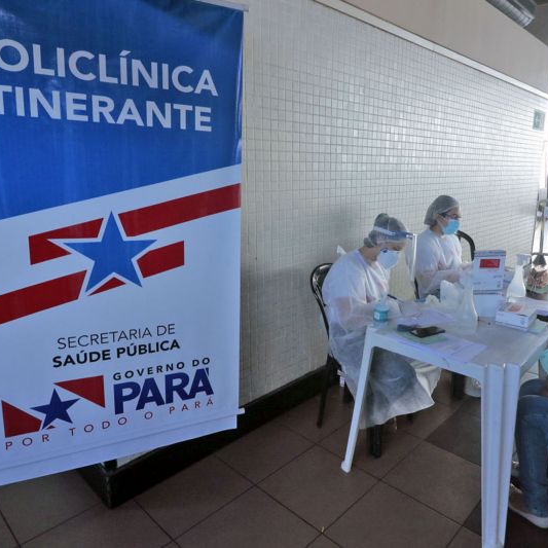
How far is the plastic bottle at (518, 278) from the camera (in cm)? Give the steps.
Edges: (520, 253), (515, 298)
Actual size ≈ 25.3 cm
Size in pixels = √((520 - 515)² + (298 - 253)²) = 45 px
Focal length ≈ 460 px
Depth = focal length · actual size / size in pixels = 460 · 25.3 / 45 = 258.6 cm
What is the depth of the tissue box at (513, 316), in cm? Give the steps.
Edges: (495, 315), (536, 315)
Actual size ≈ 19.0 cm
Size in pixels = 536 - 495 = 41 px
Depth = focal length · actual size / size in pixels = 460 · 19.0 / 41 = 213.2 cm
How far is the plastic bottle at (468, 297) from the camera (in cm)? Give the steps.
Edges: (464, 273), (473, 329)
Actual size ≈ 26.1 cm
Size in pixels = √((473 - 464)² + (329 - 273)²) = 57 px
Depth = focal length · actual size / size in pixels = 460 · 26.1 / 57 = 210.6 cm
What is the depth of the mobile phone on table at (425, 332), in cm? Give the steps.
Edges: (409, 332), (445, 330)
Actual size ≈ 15.5 cm
Size in pixels = √((445 - 409)² + (332 - 330)²) = 36 px
Depth = focal length · actual size / size in pixels = 460 · 15.5 / 36 = 198.1 cm
